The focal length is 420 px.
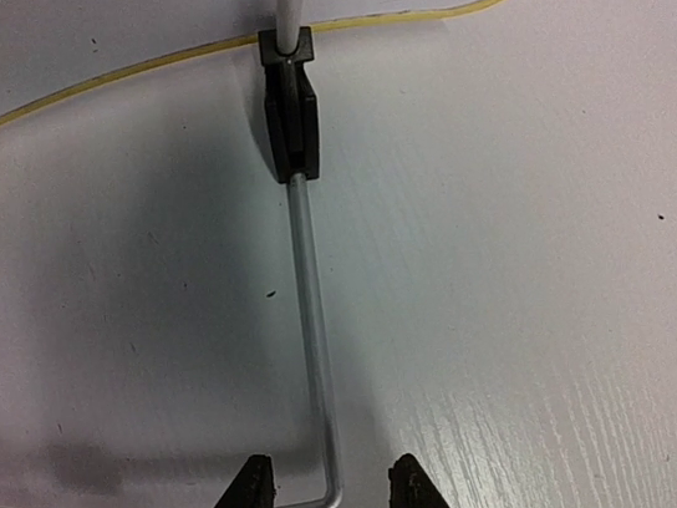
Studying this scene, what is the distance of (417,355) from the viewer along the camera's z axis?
0.389 feet

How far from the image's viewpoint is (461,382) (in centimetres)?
11.7

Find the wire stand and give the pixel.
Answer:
[311, 338]

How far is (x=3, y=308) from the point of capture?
0.398 feet

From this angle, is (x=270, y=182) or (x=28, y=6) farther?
(x=28, y=6)

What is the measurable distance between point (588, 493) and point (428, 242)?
0.330ft

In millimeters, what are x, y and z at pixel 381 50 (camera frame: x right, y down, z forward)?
(16, -74, 141)

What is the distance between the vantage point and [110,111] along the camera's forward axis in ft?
0.450

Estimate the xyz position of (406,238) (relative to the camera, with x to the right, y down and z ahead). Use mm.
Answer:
(20, -5, 126)

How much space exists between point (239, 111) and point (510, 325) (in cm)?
11.2

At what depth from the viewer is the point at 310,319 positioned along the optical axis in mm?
121

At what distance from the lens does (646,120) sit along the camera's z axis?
13.6 centimetres

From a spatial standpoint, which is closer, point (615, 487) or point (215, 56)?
point (615, 487)

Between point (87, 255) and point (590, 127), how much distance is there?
18.5 centimetres

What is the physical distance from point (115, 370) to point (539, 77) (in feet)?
0.592

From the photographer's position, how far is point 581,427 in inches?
4.43

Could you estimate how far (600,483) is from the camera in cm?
10.8
